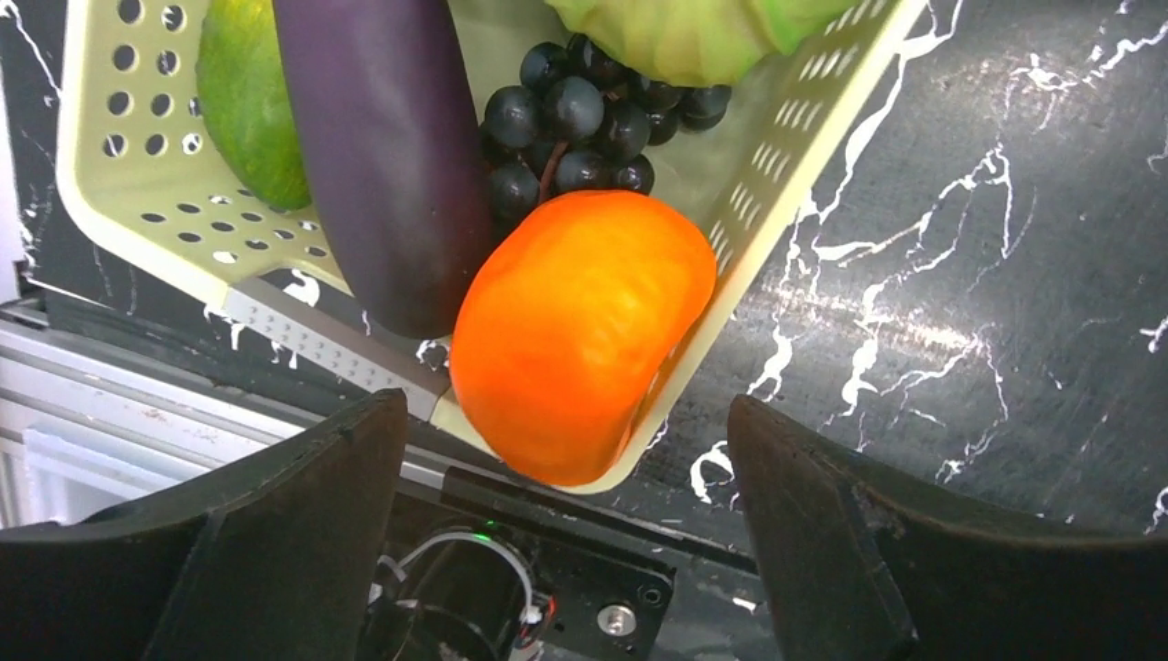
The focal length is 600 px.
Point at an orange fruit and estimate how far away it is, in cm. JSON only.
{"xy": [579, 331], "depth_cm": 13.6}
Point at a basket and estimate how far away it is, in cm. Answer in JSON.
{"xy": [138, 138], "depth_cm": 19.4}
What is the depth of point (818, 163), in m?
0.147
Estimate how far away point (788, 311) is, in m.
0.243
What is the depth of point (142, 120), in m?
0.192
